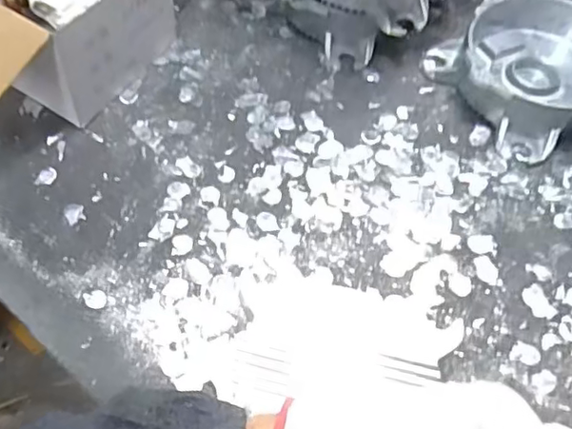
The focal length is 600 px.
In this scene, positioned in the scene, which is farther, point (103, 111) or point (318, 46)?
point (318, 46)

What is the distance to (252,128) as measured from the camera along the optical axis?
1.637 feet

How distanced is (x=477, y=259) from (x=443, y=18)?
0.259 m

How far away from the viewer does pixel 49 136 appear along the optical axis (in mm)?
477

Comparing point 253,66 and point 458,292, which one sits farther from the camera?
point 253,66

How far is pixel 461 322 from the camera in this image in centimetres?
42.3

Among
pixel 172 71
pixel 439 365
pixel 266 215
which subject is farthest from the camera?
pixel 172 71

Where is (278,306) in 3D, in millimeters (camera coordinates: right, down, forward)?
(-7, 64, 412)

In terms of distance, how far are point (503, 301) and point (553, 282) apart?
40mm

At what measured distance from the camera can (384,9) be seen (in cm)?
50.6

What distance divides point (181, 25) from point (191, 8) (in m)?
0.025

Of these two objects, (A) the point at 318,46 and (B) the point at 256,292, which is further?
(A) the point at 318,46

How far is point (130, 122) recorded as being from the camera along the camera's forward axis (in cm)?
49.4

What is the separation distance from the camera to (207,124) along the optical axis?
1.636ft

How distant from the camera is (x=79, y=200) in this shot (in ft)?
1.469

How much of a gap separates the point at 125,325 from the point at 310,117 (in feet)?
0.766

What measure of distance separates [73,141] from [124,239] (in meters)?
0.107

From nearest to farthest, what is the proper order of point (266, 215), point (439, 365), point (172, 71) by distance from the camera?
point (439, 365), point (266, 215), point (172, 71)

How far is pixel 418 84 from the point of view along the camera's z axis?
0.543m

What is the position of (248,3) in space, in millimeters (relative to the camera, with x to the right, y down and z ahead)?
(-38, -203, 582)

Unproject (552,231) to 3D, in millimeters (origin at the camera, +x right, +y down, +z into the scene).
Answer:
(191, 13, 469)

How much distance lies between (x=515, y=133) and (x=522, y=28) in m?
0.127

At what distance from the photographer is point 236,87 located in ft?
1.715
